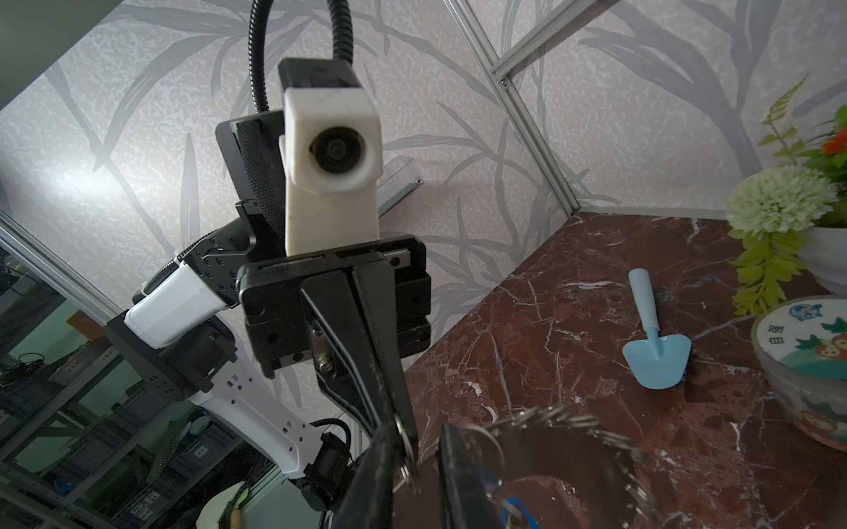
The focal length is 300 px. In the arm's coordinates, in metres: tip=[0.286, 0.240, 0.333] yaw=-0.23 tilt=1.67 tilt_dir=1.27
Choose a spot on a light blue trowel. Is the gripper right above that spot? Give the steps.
Light blue trowel: pixel (657, 357)
Going straight down, the gripper lands: below the image
Gap right in the image: about 0.165 m
Gap up in the image: about 0.251 m
Image right, in the arm's axes = (cos(yaw), sin(yaw)) = (cos(-0.23), sin(-0.23)) = (0.974, -0.228)
Image up, in the arm's axes = (-sin(yaw), cos(yaw)) = (0.228, 0.974)
Move = gap right * image right + gap up * image up = 0.165 * (0.974, -0.228) + 0.251 * (0.228, 0.974) = (0.218, 0.207) m
Target = tip + move = (0.286, 0.240) + (0.218, 0.207) = (0.504, 0.447) m
Length of the move = sqrt(0.218^2 + 0.207^2) = 0.301 m
Lined up (within 0.02 m)? 0.301 >= 0.02, so no
